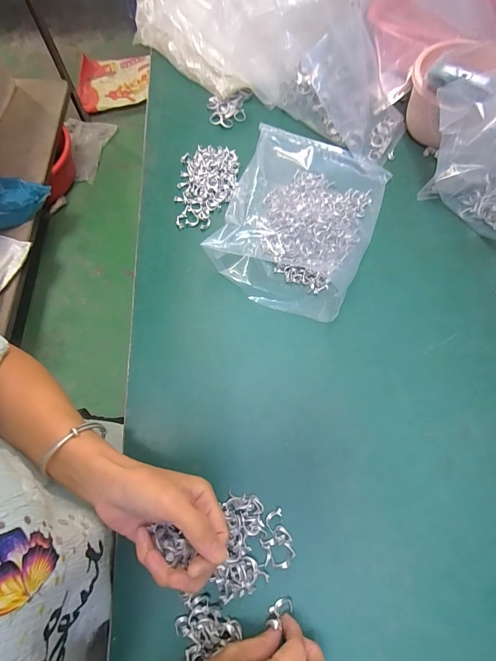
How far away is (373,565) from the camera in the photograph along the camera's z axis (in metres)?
0.317

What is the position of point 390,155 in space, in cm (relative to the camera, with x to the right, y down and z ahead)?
(22.5, -27.9, 52.6)

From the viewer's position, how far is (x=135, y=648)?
0.276 meters

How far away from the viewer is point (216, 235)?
38.9 cm

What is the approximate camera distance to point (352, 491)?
341 millimetres

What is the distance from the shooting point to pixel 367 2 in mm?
542

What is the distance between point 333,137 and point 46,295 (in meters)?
1.166

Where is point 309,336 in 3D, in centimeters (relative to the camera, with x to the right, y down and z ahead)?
(7.6, 0.8, 40.6)

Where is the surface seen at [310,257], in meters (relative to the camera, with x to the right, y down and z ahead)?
(0.080, -0.095, 0.426)

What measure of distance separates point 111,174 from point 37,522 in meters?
1.519

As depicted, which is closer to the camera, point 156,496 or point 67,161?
point 156,496

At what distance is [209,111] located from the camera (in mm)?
547

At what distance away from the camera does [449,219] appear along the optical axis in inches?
19.41

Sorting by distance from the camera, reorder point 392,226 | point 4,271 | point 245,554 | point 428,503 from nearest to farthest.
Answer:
point 245,554, point 428,503, point 392,226, point 4,271

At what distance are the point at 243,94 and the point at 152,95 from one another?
0.157 meters

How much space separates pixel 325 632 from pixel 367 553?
79 mm

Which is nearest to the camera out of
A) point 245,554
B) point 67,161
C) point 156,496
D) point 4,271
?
point 156,496

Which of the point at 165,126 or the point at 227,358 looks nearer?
the point at 227,358

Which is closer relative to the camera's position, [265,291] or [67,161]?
[265,291]

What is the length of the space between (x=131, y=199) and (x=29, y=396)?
1.174 meters

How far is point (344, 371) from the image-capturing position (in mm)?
392

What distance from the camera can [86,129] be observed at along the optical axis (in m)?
1.498

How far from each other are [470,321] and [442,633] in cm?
33.9
